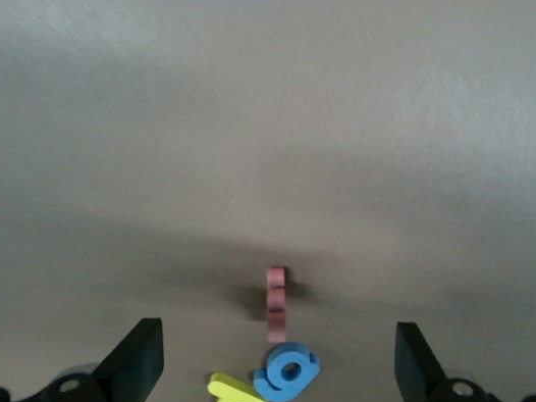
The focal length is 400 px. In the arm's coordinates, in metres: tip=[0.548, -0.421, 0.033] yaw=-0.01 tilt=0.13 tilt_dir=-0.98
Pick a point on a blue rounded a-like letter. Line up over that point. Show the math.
Blue rounded a-like letter: at (285, 371)
Going straight down, the gripper lands at: (279, 316)
Error right in the picture ≈ 0.002 m
Error up in the picture ≈ -0.043 m
Picture right, in the arm's axes = (cos(yaw), sin(yaw)) = (cos(-0.01), sin(-0.01)) = (1.000, -0.010)
Picture up, in the arm's axes = (-sin(yaw), cos(yaw)) = (0.010, 1.000)
Move = error right × picture right + error up × picture up = 0.002 × (1.000, -0.010) + (-0.043) × (0.010, 1.000) = (0.002, -0.043) m
Goal = tip + move = (0.548, -0.421) + (0.002, -0.043) = (0.550, -0.464) m
Length of the move = √(0.002² + (-0.043)²) = 0.043 m
Lined up to begin with (within 0.02 m)? 0.043 ≥ 0.02, so no
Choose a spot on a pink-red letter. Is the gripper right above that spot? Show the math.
Pink-red letter: at (276, 301)
Going straight down, the gripper lands at: (279, 316)
Error right in the picture ≈ -0.001 m
Error up in the picture ≈ 0.006 m
Picture right, in the arm's axes = (cos(yaw), sin(yaw)) = (cos(-0.01), sin(-0.01)) = (1.000, -0.010)
Picture up, in the arm's axes = (-sin(yaw), cos(yaw)) = (0.010, 1.000)
Move = error right × picture right + error up × picture up = -0.001 × (1.000, -0.010) + 0.006 × (0.010, 1.000) = (-0.001, 0.006) m
Goal = tip + move = (0.548, -0.421) + (-0.001, 0.006) = (0.547, -0.415) m
Length of the move = √((-0.001)² + 0.006²) = 0.006 m
Lined up (within 0.02 m)? 0.006 < 0.02, so yes
